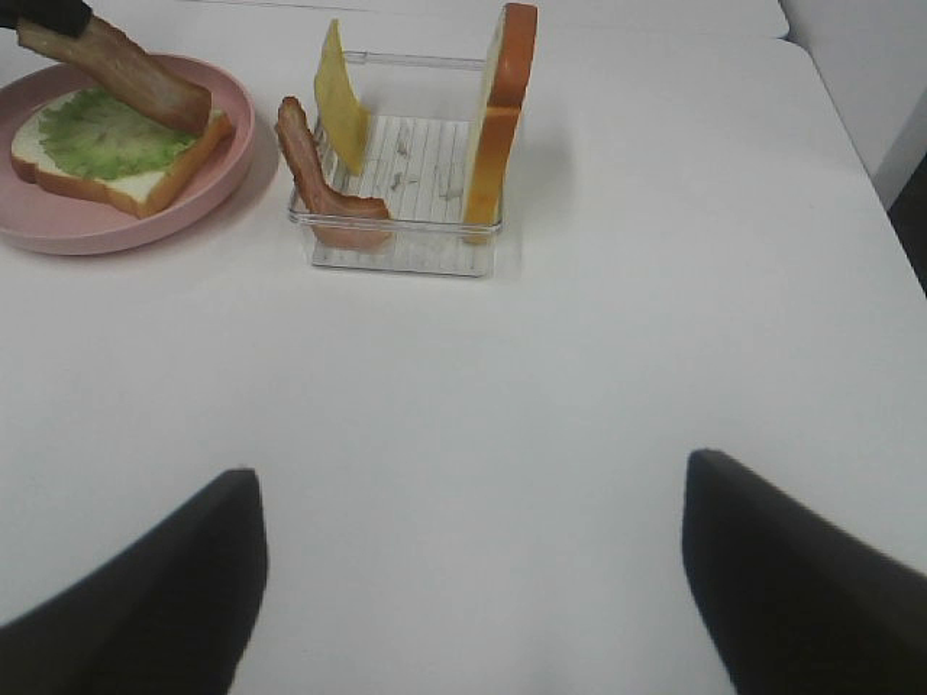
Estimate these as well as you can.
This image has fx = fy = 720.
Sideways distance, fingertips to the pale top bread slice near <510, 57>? right by 3.3 cm
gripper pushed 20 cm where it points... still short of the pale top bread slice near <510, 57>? yes
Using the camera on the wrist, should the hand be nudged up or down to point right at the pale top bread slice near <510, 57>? up
